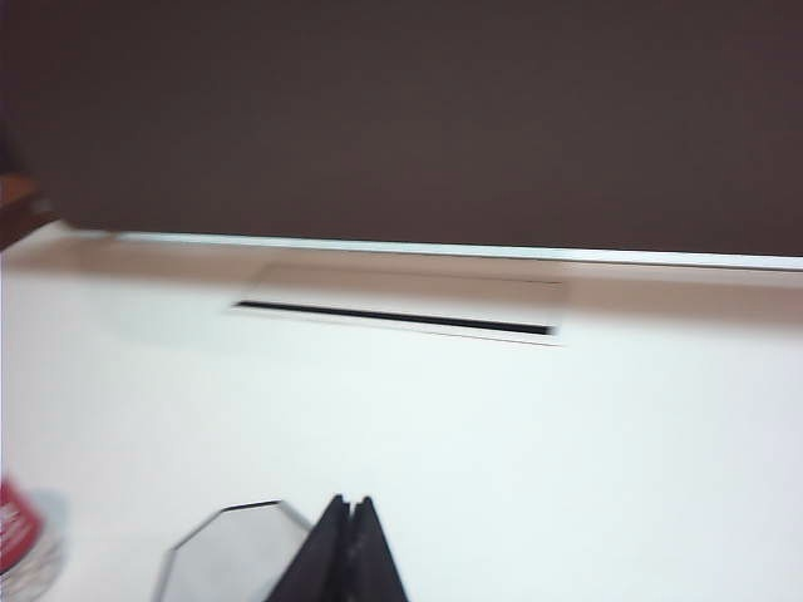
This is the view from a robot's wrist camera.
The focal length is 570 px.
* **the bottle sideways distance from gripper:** Left: 25 centimeters
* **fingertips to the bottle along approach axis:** 17 centimeters
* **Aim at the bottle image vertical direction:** Down
